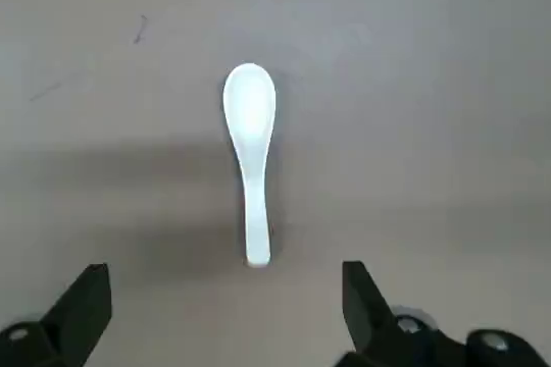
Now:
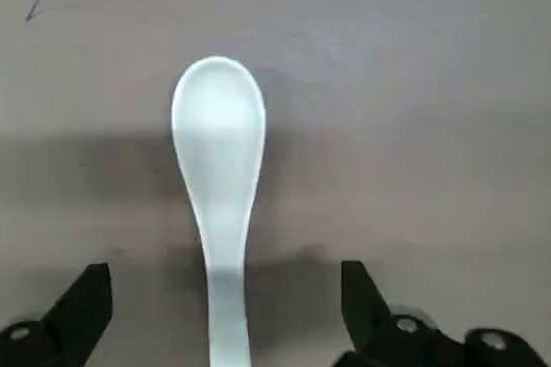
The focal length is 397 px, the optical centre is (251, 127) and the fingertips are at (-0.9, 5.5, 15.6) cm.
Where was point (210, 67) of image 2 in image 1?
[243, 71]
